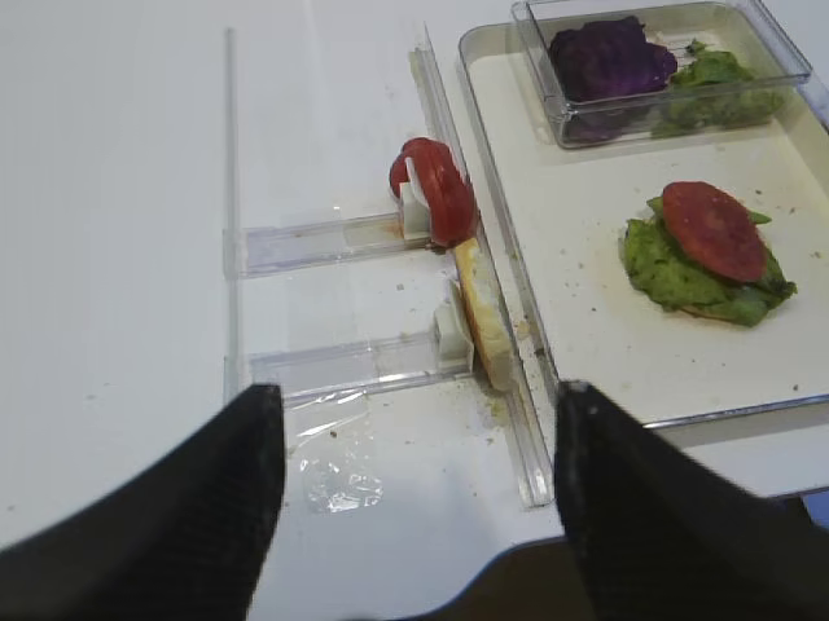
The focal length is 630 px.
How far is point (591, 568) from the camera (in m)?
0.102
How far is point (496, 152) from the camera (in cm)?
50.1
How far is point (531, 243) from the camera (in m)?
0.452
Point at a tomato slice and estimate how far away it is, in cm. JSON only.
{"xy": [709, 223], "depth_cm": 41.0}
